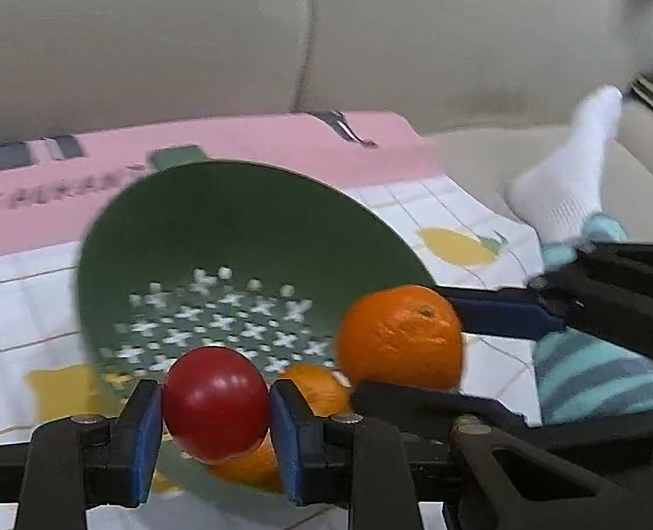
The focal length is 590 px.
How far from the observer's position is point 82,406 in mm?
275

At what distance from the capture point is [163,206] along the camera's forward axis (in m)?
0.307

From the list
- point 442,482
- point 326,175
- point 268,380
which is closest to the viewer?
point 442,482

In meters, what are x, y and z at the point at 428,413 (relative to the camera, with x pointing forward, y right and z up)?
(0.167, 0.031, -0.043)

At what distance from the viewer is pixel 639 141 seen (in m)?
0.986

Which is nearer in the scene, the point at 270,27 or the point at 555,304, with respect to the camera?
the point at 555,304

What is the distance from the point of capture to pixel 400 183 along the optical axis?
541mm

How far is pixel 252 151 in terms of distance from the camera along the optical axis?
48.1cm

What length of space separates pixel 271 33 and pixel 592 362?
38.6 centimetres

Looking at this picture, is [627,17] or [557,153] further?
[627,17]

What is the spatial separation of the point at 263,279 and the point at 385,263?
0.079 m

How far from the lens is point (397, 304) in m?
0.188

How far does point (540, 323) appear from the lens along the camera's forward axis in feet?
0.630

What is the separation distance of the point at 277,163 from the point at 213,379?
1.186ft

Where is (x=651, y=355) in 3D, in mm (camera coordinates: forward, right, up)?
(167, 106, -29)

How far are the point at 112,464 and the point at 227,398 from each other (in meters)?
0.044

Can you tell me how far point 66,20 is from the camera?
383 mm

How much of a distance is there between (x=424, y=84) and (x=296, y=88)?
0.177 metres

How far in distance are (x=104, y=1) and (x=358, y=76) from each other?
11.13 inches

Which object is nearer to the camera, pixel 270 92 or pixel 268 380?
pixel 268 380

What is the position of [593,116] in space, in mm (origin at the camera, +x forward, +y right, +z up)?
(629, 322, 169)

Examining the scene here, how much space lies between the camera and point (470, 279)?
1.548ft

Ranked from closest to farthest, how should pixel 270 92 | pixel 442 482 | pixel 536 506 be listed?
pixel 536 506
pixel 442 482
pixel 270 92
